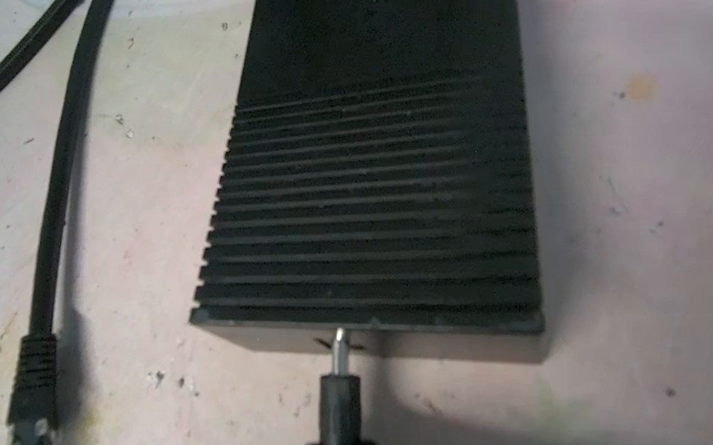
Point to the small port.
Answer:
(362,348)

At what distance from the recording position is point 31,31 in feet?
0.632

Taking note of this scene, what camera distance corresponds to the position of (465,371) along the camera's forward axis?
10.3cm

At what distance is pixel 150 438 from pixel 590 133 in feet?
0.415

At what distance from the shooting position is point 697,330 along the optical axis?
0.310 feet

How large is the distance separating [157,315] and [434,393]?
0.077 metres

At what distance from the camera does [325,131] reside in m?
0.109

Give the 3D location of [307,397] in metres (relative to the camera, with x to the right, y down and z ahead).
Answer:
(-0.011, 0.037, 0.111)

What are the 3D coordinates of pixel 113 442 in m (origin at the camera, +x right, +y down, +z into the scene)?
(-0.062, 0.052, 0.122)

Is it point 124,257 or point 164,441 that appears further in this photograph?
point 124,257

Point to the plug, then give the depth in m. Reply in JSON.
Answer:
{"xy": [340, 404], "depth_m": 0.093}

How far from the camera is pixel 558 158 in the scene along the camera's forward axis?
0.373ft

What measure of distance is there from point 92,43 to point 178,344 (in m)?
0.125

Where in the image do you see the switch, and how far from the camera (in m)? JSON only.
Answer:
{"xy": [379, 117], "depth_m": 0.105}

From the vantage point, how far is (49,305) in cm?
13.6

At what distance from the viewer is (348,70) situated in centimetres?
11.4

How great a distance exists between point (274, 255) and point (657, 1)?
11.0 cm

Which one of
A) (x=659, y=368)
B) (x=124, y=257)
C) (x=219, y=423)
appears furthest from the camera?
(x=124, y=257)

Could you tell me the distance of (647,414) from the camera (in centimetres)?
9.2

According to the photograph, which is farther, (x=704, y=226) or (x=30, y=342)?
(x=30, y=342)
